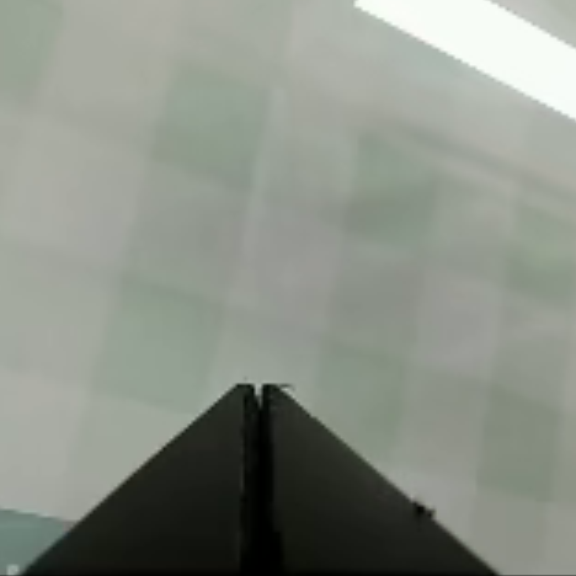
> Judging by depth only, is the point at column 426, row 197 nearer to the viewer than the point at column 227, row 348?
no
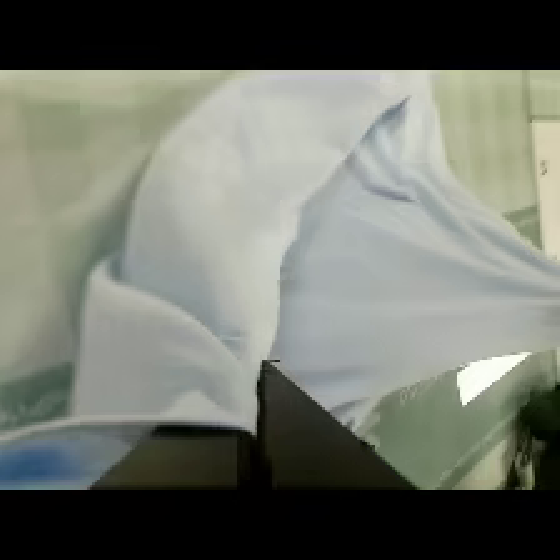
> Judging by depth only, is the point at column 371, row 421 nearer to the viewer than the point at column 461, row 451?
yes
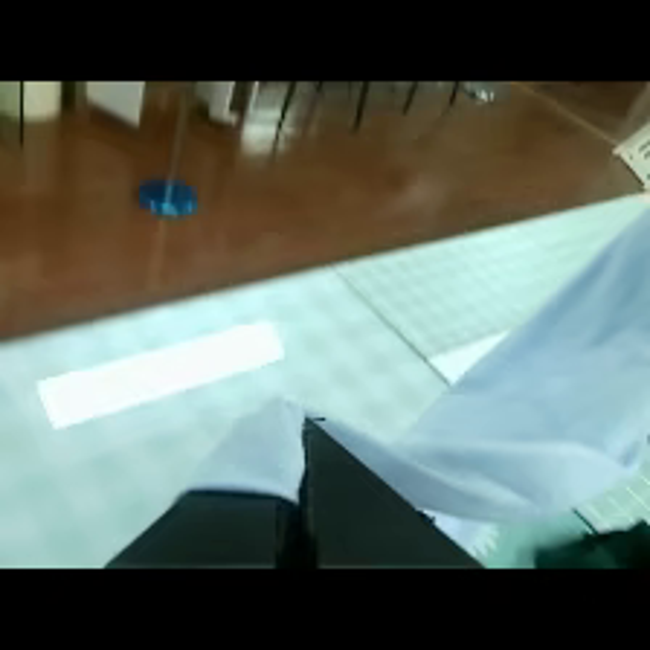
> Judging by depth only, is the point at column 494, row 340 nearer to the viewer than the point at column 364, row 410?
no
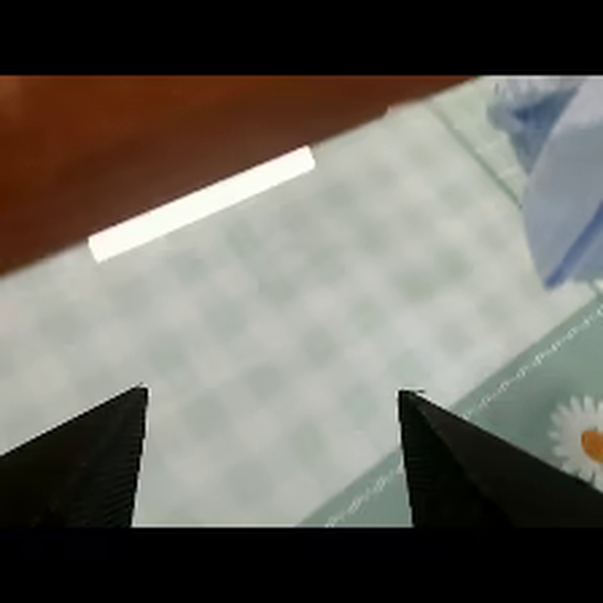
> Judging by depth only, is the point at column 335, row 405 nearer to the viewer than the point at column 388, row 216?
yes
